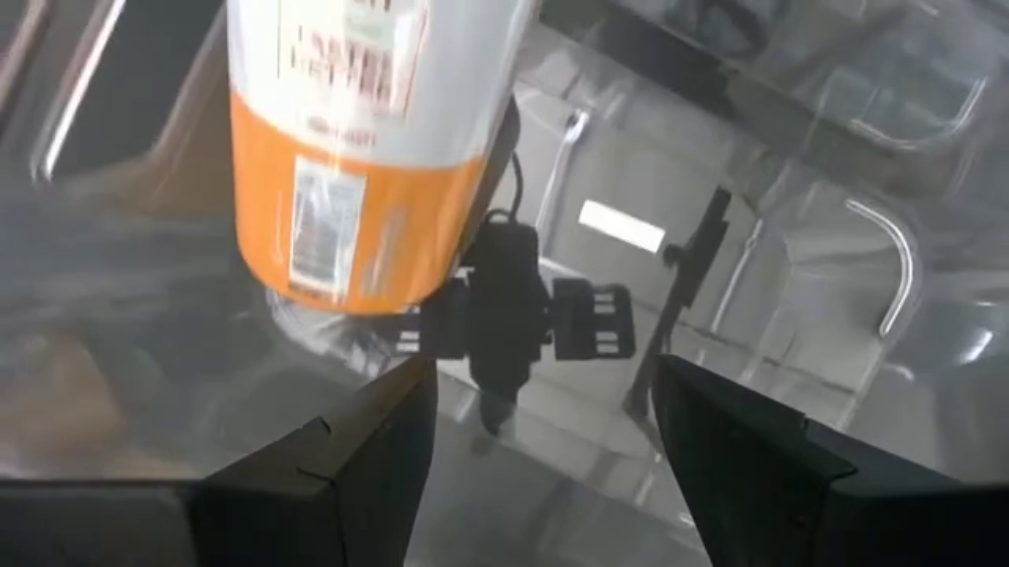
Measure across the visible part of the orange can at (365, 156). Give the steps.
True size ≈ 6.0 cm
Edges: (234, 156), (486, 156)
Apparent size = 486 − 234 = 252 px
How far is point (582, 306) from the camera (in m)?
0.20
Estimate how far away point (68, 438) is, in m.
0.21
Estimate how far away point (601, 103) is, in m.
0.20
